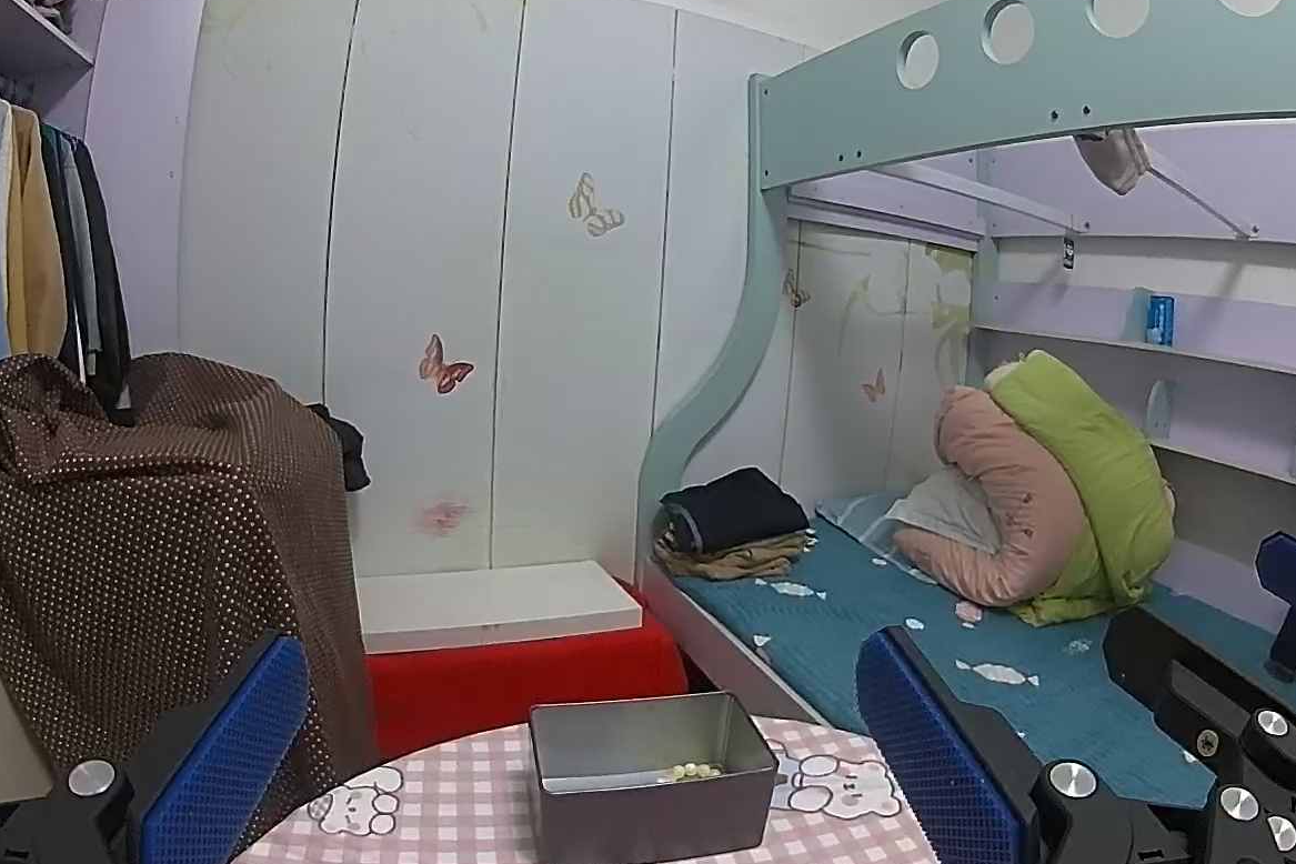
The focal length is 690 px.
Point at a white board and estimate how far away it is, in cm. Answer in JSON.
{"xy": [593, 77], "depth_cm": 153.2}
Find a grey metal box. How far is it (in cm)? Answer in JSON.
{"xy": [599, 804], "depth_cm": 35.5}
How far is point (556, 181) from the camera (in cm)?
156.0
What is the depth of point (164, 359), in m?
1.220
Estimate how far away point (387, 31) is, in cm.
136.0
